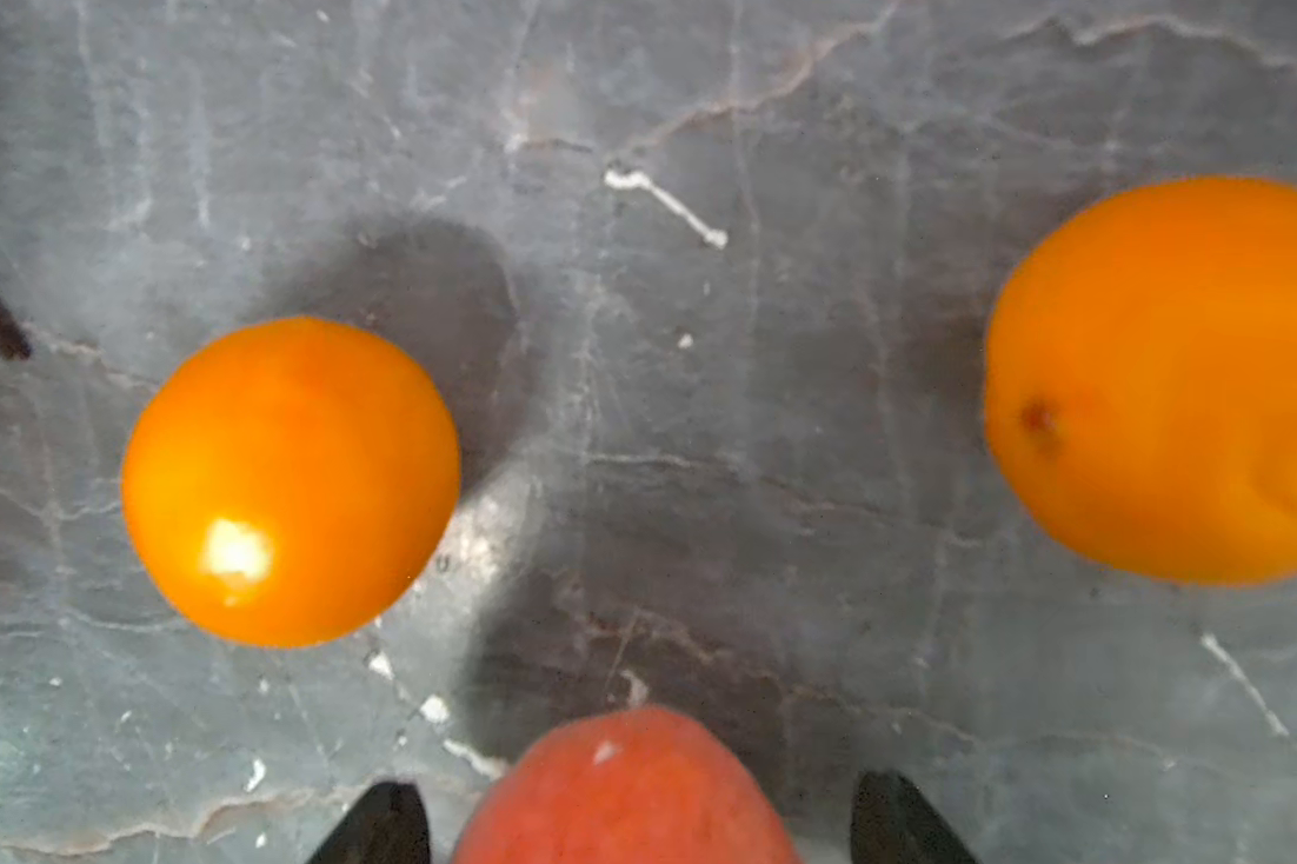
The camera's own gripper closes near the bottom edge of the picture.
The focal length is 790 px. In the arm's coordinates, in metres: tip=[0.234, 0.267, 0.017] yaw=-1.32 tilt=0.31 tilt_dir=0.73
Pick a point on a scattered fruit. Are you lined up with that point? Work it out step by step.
Scattered fruit: pixel (287, 483)
Going straight down, the gripper lands at: (644, 820)
Error right in the image ≈ -0.031 m
Error up in the image ≈ 0.044 m
Image right, in the arm's axes = (cos(yaw), sin(yaw)) = (cos(-1.32), sin(-1.32)) = (0.248, -0.969)
Image up, in the arm's axes = (-sin(yaw), cos(yaw)) = (0.969, 0.248)
Move = error right × image right + error up × image up = -0.031 × (0.248, -0.969) + 0.044 × (0.969, 0.248) = (0.035, 0.041) m
Goal = tip + move = (0.234, 0.267) + (0.035, 0.041) = (0.269, 0.308) m
Length of the move = √(0.035² + 0.041²) = 0.054 m
Lined up (within 0.02 m)? 0.054 ≥ 0.02, so no
